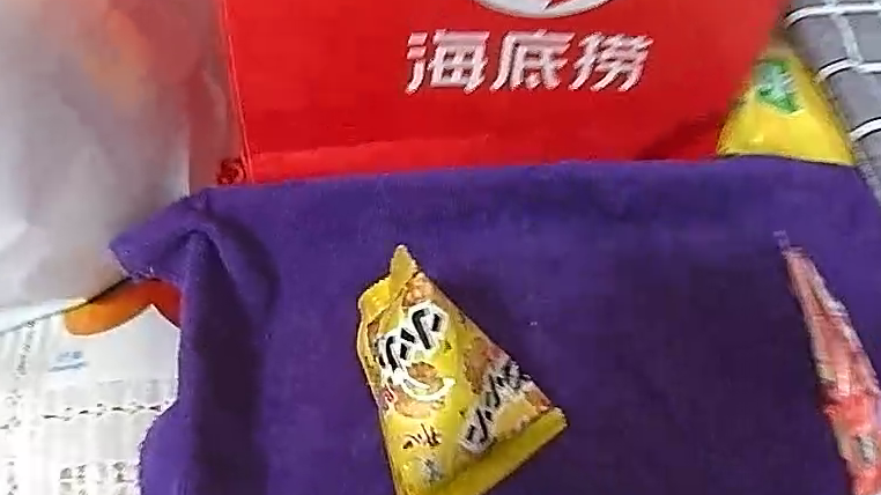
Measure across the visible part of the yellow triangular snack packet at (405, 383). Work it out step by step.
Actual size ≈ 7.3 cm
Endpoints: (356, 329), (496, 484)
Size in pixels = √((496 − 356)² + (484 − 329)²) = 209 px
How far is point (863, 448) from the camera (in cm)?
26.3
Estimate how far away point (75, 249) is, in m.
0.238
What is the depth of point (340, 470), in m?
0.246
